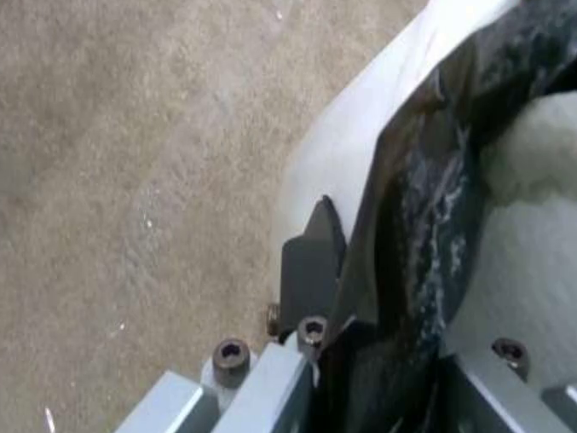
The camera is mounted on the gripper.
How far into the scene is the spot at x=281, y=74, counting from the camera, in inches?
23.8 in
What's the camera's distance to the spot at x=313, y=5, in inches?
27.5 in
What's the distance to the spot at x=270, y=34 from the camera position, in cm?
62.1 cm
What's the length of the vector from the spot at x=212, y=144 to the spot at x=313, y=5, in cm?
31.2 cm
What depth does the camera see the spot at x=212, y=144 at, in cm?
50.0 cm
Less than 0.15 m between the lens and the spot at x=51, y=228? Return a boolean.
false
